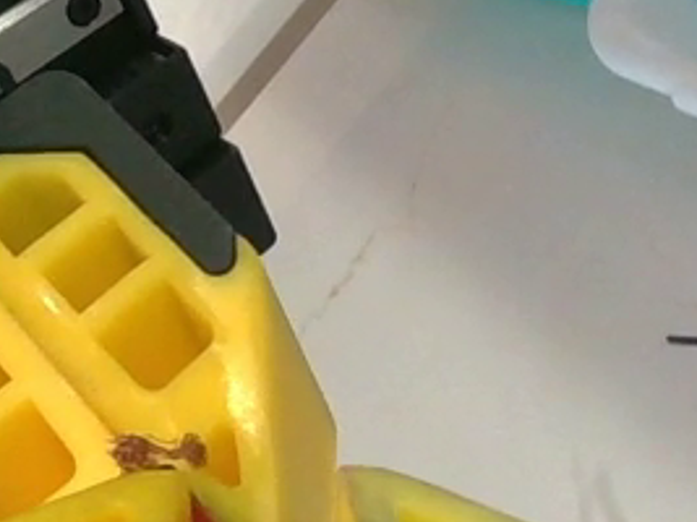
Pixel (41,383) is 0.316 m above the tabletop.
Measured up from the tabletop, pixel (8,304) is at 0.319 m.
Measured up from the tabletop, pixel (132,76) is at 0.301 m.
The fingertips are 0.304 m off the tabletop.
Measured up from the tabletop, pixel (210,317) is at 0.306 m.
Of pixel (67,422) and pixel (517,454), pixel (517,454) is lower.
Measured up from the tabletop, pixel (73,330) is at 0.315 m.
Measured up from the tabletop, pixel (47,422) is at 0.313 m.
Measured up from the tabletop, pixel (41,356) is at 0.317 m.
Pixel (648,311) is 0.000 m above the tabletop.
